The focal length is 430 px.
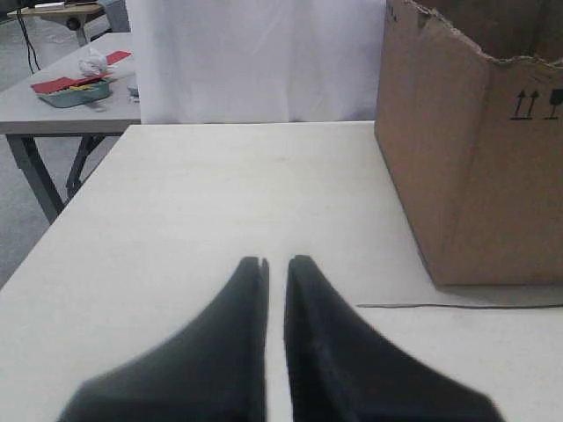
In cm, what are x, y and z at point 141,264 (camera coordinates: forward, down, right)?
(42.0, 7.0, -13.4)

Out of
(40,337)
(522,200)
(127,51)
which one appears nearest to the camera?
(522,200)

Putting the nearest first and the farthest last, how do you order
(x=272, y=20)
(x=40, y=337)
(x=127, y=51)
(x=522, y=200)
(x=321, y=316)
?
(x=321, y=316) < (x=522, y=200) < (x=40, y=337) < (x=272, y=20) < (x=127, y=51)

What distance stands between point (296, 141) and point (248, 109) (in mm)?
118

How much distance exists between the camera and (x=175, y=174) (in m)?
0.56

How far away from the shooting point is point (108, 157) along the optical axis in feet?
2.02

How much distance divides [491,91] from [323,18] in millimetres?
410

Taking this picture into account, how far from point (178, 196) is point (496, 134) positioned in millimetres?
358

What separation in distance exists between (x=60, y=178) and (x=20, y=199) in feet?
0.64

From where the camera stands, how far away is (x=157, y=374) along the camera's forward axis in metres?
0.06

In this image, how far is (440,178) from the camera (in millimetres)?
335

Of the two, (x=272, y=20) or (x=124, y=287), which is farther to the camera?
(x=272, y=20)

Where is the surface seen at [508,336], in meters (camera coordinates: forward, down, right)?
(0.317, 0.105, 0.166)

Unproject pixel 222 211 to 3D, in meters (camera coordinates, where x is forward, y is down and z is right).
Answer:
(0.483, 0.022, -0.065)

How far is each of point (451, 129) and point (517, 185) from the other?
5.7 cm

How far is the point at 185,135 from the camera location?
26.14 inches

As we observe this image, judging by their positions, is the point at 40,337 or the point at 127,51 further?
the point at 127,51

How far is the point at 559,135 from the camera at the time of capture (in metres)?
0.27

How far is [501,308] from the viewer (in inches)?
13.36

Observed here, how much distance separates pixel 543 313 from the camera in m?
0.33

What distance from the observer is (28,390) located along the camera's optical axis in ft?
1.05

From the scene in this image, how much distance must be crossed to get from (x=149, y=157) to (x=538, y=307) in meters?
0.49

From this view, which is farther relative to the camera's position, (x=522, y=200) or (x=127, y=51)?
(x=127, y=51)
